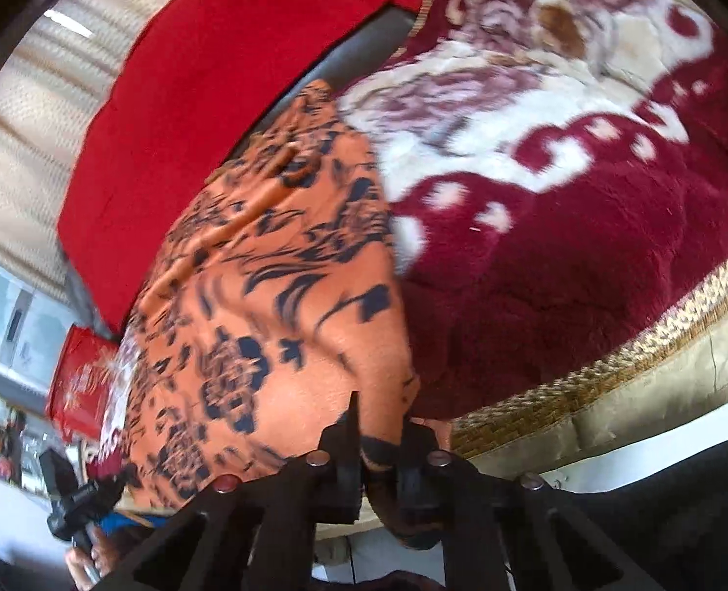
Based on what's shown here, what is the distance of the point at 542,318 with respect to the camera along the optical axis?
0.10m

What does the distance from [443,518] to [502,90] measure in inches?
9.36

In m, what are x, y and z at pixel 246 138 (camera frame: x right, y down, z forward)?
(-0.241, -0.325, 0.523)

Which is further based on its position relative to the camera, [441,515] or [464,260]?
[464,260]

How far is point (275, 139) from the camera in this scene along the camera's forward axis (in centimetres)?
28.8

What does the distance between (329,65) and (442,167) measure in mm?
472

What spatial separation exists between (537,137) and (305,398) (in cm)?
17.3

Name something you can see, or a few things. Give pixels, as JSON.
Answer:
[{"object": "red snack bag", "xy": [82, 381]}]

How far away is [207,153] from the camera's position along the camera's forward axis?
21.44 inches

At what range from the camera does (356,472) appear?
0.237ft

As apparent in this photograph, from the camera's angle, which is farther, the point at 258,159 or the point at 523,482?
the point at 258,159

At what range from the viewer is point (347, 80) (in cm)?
44.7

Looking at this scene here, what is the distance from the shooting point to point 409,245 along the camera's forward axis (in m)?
0.14

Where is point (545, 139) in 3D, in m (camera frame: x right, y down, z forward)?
(0.093, -0.084, 0.120)

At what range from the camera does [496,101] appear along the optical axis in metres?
0.15

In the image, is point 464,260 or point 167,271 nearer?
point 464,260

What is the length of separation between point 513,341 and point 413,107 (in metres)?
0.19

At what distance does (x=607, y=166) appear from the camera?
96 mm
